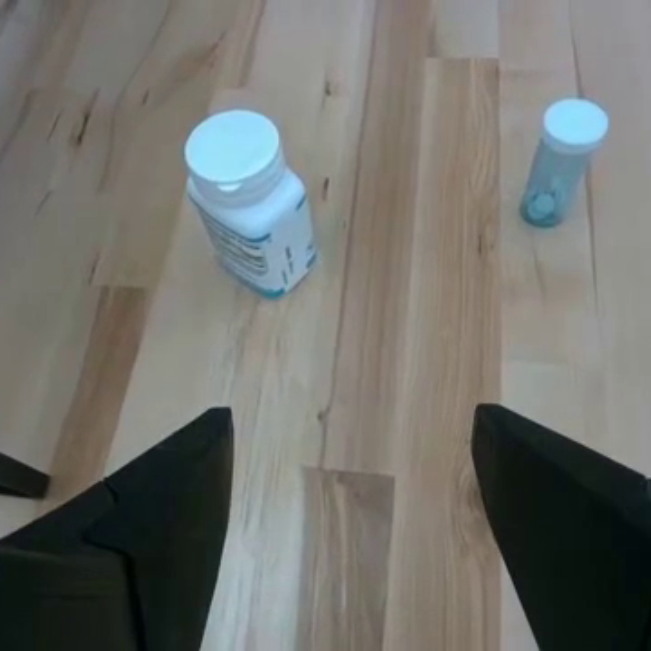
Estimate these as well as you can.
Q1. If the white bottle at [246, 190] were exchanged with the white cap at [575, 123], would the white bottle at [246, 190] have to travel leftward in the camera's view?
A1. No

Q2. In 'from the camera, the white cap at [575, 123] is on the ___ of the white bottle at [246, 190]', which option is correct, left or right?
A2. Right

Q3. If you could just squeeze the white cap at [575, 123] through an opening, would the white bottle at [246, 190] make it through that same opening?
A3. No

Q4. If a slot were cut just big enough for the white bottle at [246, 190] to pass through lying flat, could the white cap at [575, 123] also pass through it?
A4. Yes

